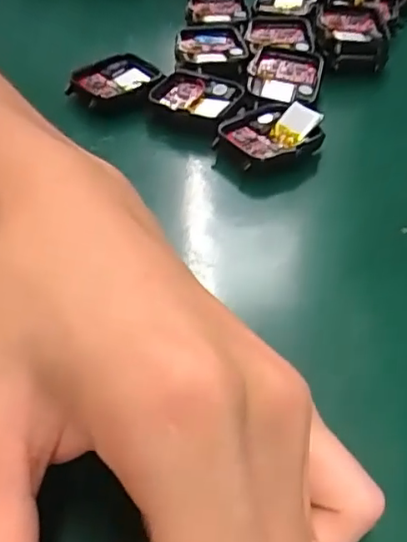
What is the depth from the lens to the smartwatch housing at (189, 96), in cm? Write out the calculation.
Edge pixels: (153, 86), (236, 104)
True span across the view ~ 4.2 cm
Apparent span = sqrt((236 - 153)**2 + (104 - 86)**2) = 85 px
Focal length ~ 570 px
Distance = focal length * true span / apparent span = 570 * 4.2 / 85 = 28.2 cm
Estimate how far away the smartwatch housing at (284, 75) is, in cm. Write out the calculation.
Edge pixels: (246, 72), (322, 72)
True span across the view ~ 4.0 cm
Apparent span = 322 - 246 = 76 px
Distance = focal length * true span / apparent span = 570 * 4.0 / 76 = 30.0 cm
